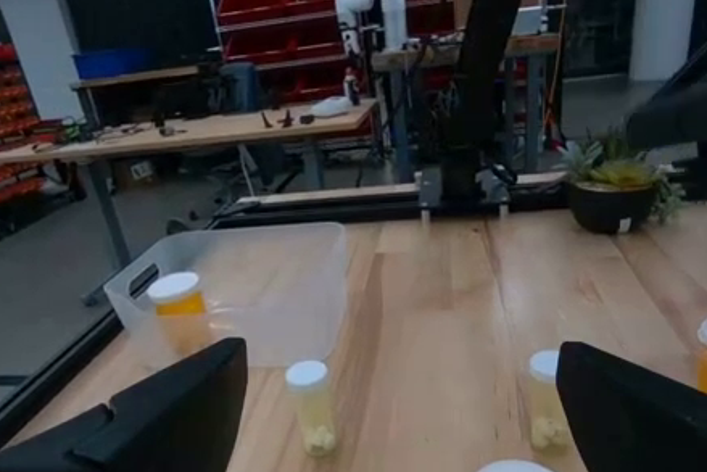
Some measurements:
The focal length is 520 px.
The small green potted plant at (622,192) lies at a distance from the round white cap at (174,287) of about 48.0 centimetres.
Edge to edge, the small green potted plant spans 11.4 centimetres.
The camera is separated from the small green potted plant by 57.9 centimetres.
